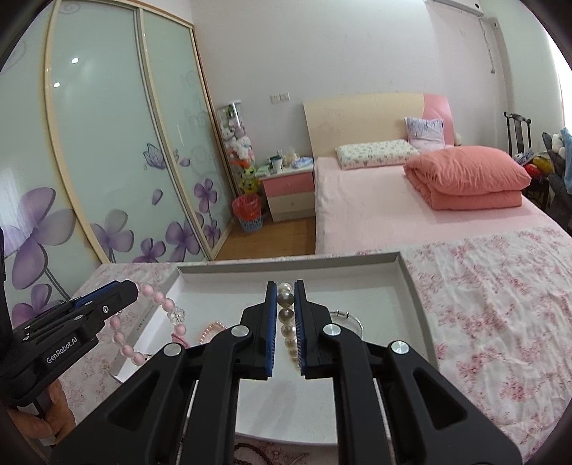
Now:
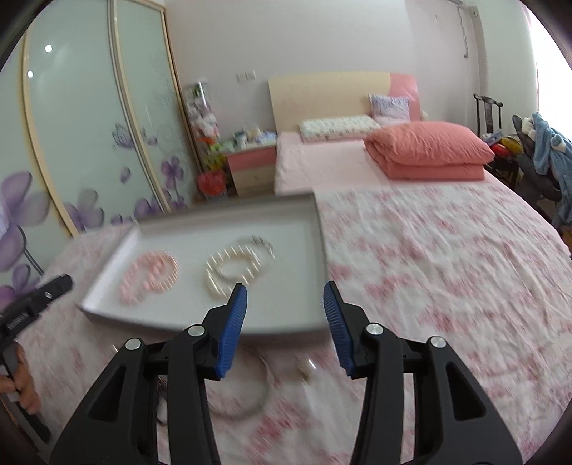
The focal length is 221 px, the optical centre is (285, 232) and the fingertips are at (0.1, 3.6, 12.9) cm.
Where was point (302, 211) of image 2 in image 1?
[385, 274]
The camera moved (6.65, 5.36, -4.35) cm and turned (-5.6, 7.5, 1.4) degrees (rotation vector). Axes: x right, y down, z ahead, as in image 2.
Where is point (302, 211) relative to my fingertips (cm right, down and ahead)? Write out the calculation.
Match in image 1: (385, 274)
Lens distortion: too large to triangulate
Depth by eye ≈ 31.5 cm
Right of the camera = (x − centre x) × depth ÷ focal length = (302 − 285) × 31.5 ÷ 221 = 2.4 cm
Down from the camera = (y − centre y) × depth ÷ focal length = (211 − 232) × 31.5 ÷ 221 = -3.0 cm
From the fingertips = (right, down, depth) − fingertips = (2.4, -3.0, 31.5) − (0.1, 3.6, 12.9) = (2.3, -6.6, 18.6) cm
Between the fingers? no
